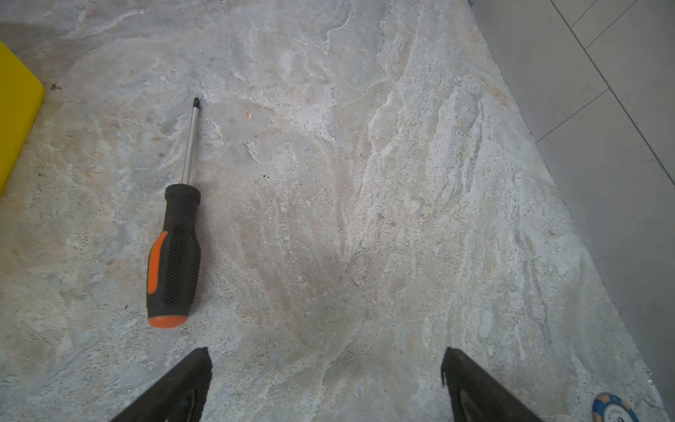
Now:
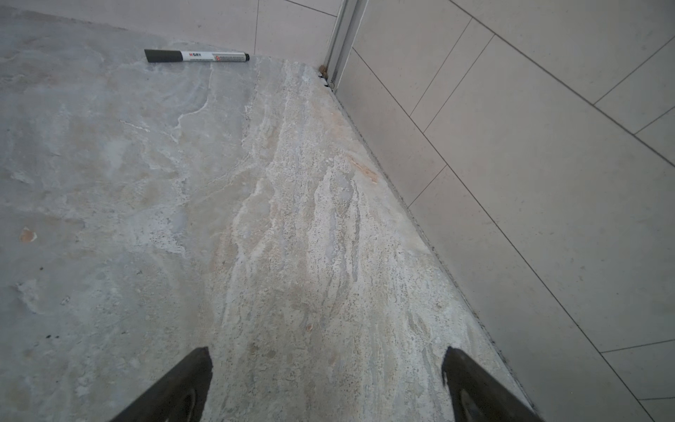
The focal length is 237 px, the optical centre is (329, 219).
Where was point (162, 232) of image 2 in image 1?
[319, 124]
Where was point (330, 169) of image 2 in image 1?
[457, 88]
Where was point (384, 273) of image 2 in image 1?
[497, 192]
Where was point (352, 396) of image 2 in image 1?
[452, 270]
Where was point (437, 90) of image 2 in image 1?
out of view
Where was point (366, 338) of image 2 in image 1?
[471, 237]
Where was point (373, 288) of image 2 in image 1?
[484, 202]
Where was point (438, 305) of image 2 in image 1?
[551, 232]
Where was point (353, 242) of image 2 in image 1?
[471, 159]
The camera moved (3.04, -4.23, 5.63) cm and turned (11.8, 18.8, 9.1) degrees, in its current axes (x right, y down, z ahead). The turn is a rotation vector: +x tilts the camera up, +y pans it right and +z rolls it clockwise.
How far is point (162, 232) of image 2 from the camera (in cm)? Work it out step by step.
In image 1: (319, 124)
Lens distortion: small
With the camera's turn undone = (319, 124) rotated by (-11.8, -18.8, -9.1) degrees = (228, 181)
Disparity in x = 228 - 162 = 66 px
Pixels from centre = 228 - 329 = -101 px
Depth = (focal length * move right - pixels from centre * move ahead) / disparity = (237 * 3.04 - (-101) * 5.63) / 66 = (720.48 - (-568.63)) / 66 = 1289.11 / 66 = 19.5 cm
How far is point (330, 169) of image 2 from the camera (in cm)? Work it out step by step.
In image 1: (457, 88)
Lens distortion: small, but non-square pixels can throw off triangulation
Estimated depth ~ 30.1 cm
